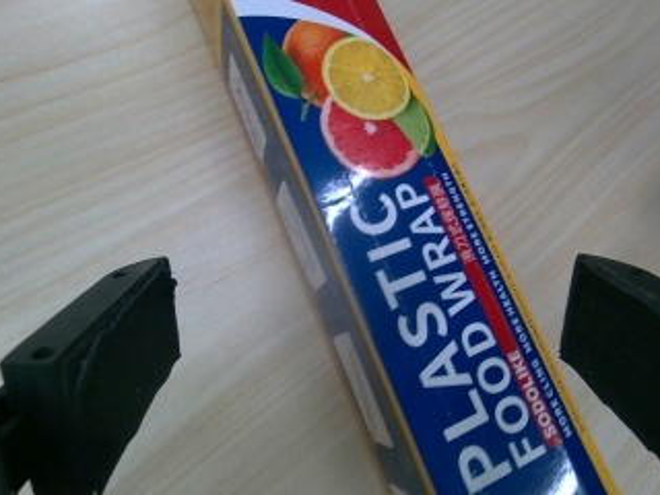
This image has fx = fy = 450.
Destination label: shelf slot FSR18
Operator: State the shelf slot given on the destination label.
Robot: The destination is shelf slot FSR18.
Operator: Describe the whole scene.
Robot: A long box labelled "Plastic Food Wrap" lies diagonally on a pale wood-grain surface. Its printed face is mostly dark blue, with pictures of citrus fruit and a red and white section near the top. Two black gripper fingers reach in from the left and right edges.
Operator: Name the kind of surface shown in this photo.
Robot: A light wood-grain surface.
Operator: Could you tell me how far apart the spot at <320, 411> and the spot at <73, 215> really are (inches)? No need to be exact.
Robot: 5 inches
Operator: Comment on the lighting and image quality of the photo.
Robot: The photo is slightly soft and grainy, with bright glare reflecting off parts of the glossy packaging.
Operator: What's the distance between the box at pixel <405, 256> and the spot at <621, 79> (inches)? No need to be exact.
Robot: 9 inches
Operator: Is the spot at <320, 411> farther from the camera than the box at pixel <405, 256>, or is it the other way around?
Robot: the spot at <320, 411>
